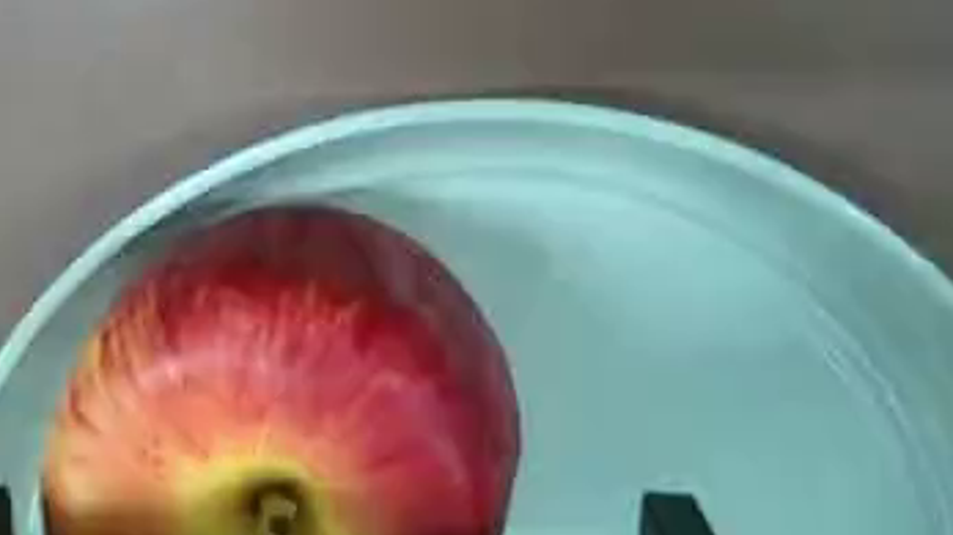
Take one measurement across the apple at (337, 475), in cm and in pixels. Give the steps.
Actual size ~ 6.3 cm
Endpoints: (65, 398), (504, 523)
Size in the image = sqrt((504 - 65)**2 + (523 - 398)**2) = 456 px
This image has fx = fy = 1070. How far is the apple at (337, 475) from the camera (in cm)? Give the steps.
Distance from the camera = focal length * actual size / size in the image = 1070 * 6.3 / 456 = 14.8 cm
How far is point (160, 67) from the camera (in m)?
0.20
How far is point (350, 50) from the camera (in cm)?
19.1
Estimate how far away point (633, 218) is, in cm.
17.9
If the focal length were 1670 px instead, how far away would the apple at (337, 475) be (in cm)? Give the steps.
Distance from the camera = focal length * actual size / size in the image = 1670 * 6.3 / 456 = 23.1 cm
